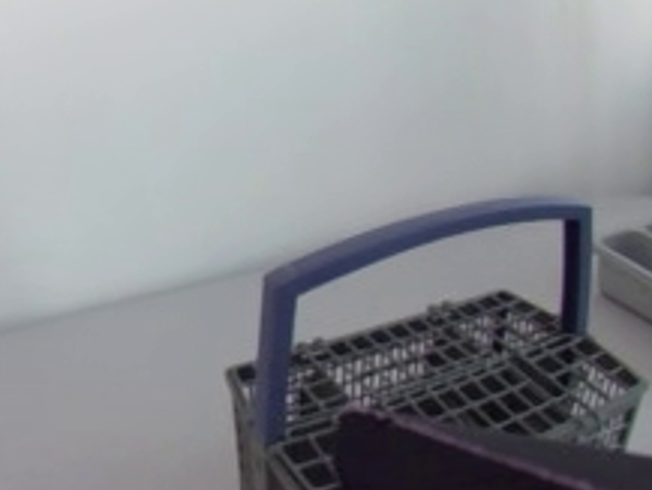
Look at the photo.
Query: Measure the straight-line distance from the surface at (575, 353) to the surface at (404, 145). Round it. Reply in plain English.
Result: About 54 centimeters.
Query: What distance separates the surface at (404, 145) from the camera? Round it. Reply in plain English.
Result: I'd estimate 90 centimeters.
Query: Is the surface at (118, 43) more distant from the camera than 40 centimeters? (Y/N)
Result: Y.
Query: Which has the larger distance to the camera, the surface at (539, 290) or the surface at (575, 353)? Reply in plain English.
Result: I'd go with the surface at (539, 290).
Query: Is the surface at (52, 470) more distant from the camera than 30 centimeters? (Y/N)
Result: Y.
